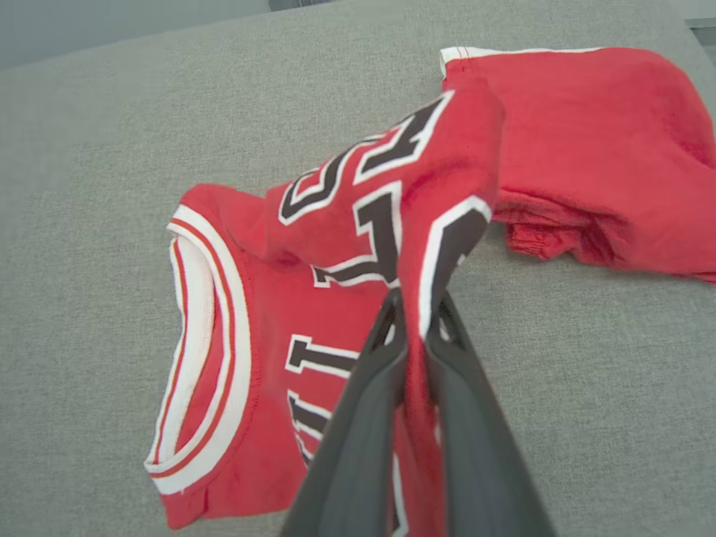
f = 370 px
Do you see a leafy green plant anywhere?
No
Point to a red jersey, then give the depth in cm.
x=224, y=336, 23.0 centimeters
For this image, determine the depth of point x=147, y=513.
21.3 centimeters
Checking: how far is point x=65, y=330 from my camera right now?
25.6 centimeters
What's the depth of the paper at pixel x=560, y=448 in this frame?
Paper not visible
